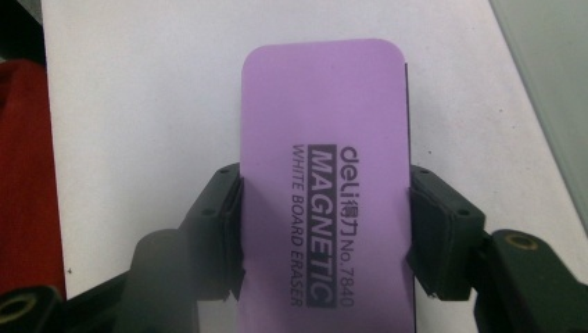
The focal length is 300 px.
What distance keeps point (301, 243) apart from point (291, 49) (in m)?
0.05

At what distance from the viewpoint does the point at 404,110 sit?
0.257 feet

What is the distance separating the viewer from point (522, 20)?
12.1cm

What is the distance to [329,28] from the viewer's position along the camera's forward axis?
5.35 inches

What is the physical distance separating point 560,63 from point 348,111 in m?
0.09

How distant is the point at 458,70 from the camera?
127 millimetres

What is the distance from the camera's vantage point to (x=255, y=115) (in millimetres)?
82

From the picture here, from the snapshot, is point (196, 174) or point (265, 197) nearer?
point (265, 197)

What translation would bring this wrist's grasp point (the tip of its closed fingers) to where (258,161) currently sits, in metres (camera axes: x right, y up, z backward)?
(-0.018, 0.008, 0.032)

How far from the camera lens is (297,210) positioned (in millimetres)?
78

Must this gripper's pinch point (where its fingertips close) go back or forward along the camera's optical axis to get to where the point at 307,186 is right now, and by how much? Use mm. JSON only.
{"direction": "back", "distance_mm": 34}

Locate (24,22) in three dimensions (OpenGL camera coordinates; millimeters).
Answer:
(-292, 155, -325)

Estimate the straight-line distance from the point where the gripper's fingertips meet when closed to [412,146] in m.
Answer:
0.04

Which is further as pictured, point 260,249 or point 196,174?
point 196,174

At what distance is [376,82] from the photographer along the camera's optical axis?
80 mm

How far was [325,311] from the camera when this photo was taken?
2.92 inches

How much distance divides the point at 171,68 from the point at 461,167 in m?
0.13

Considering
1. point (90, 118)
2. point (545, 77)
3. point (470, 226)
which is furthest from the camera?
point (90, 118)

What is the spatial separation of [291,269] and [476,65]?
11.5cm

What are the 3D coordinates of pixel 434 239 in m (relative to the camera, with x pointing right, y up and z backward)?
(0.032, -0.017, -0.068)

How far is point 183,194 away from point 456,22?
0.458ft

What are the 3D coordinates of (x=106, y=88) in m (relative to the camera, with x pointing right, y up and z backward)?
(-0.087, 0.036, -0.140)

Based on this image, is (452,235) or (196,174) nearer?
(452,235)

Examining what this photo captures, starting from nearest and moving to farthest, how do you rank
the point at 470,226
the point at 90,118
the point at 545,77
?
1. the point at 470,226
2. the point at 545,77
3. the point at 90,118

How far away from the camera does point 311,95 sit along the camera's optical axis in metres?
0.08

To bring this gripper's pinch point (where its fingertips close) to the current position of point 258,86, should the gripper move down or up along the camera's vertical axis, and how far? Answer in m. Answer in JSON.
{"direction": "up", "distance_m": 0.028}
